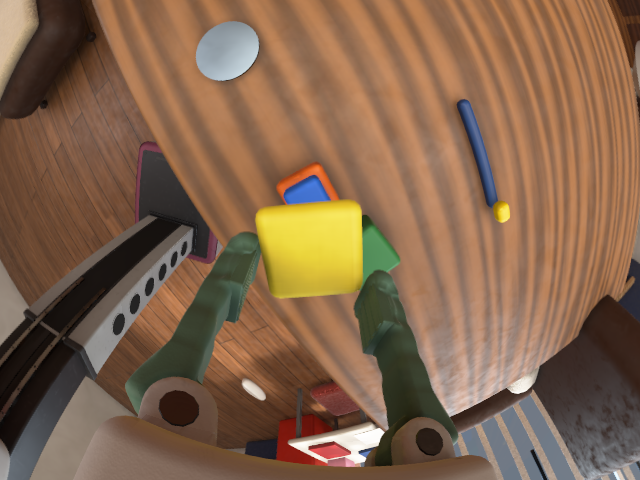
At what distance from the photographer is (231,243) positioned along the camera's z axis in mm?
115

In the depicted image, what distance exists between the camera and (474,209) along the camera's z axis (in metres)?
0.286

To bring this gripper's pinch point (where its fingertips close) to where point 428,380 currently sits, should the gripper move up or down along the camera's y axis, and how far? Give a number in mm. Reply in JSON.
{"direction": "down", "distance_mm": 30}

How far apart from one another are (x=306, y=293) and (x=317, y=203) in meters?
0.046

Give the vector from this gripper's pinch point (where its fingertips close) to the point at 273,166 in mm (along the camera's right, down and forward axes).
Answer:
(-44, -97, 127)

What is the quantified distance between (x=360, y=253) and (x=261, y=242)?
0.047 meters

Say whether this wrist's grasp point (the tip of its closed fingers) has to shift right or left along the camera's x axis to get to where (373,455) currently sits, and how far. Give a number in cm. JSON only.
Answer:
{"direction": "right", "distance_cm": 2.2}

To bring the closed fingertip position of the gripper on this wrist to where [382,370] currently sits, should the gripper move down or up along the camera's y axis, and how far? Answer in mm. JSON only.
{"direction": "down", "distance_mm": 34}

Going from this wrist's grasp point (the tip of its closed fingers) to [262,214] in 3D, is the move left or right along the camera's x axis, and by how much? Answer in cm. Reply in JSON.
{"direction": "left", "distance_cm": 2.1}

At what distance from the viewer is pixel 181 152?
0.818 feet

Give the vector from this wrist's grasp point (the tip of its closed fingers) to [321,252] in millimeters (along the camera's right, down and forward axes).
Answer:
(6, -14, -15)

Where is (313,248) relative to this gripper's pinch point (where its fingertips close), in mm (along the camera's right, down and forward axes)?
(2, -16, -15)

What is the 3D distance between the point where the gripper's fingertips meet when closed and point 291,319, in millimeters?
233

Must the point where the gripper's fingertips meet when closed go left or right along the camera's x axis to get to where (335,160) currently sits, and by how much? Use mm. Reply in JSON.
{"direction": "right", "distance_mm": 21}

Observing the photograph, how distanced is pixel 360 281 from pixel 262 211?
5.9 cm

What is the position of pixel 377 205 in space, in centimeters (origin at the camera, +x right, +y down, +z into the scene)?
(6.4, -3.9, 28.2)

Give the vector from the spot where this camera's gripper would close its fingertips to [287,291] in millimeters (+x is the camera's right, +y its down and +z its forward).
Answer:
(-12, 6, -6)

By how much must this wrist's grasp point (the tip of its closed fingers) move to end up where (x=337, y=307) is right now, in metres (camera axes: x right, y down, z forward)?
(0.029, 0.071, 0.204)

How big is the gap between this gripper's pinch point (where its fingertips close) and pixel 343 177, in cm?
16.2

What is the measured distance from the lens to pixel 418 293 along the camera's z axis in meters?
0.334
